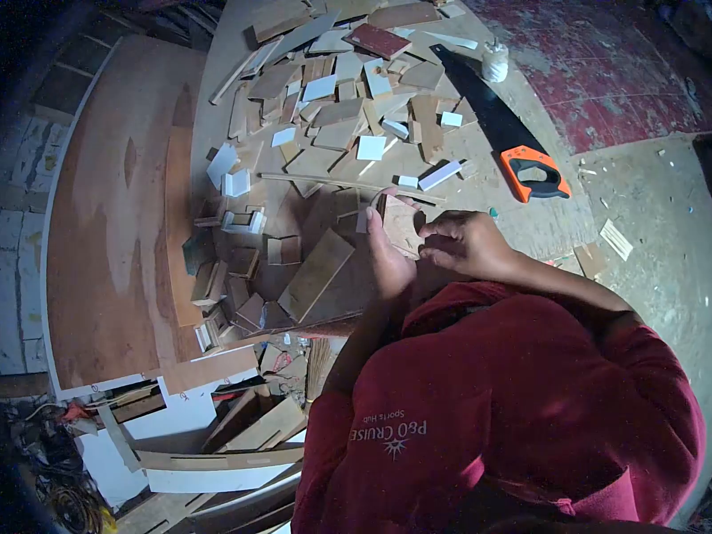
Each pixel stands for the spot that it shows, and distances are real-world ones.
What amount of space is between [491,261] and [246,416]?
1.572 metres

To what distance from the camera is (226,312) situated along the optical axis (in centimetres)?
75.7

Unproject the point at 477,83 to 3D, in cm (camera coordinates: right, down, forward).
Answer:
(28.7, -46.9, 52.6)

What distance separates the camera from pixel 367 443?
21.1 centimetres

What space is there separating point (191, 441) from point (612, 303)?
5.337 ft

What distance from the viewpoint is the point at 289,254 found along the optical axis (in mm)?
669

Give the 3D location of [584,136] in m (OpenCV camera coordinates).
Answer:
(1.070, -0.658, 0.861)

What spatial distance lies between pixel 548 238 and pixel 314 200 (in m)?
0.551

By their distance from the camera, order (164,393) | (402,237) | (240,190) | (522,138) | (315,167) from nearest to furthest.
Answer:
(402,237) → (522,138) → (315,167) → (240,190) → (164,393)

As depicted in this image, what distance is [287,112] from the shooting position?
0.709 metres

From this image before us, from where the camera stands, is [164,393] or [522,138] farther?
[164,393]

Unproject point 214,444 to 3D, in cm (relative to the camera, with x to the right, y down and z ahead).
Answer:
(-75.8, 88.1, 104.3)

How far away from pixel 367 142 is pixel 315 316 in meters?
0.438

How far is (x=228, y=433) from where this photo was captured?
115.5cm

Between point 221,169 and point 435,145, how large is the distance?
647 millimetres

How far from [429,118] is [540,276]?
459 millimetres

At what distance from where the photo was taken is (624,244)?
0.876 m

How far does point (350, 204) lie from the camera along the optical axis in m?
0.626

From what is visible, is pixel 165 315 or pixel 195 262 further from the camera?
pixel 165 315

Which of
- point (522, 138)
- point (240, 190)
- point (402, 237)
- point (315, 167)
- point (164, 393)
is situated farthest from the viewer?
point (164, 393)

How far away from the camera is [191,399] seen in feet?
3.489

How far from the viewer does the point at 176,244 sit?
1.197m

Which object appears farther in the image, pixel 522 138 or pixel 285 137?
pixel 285 137
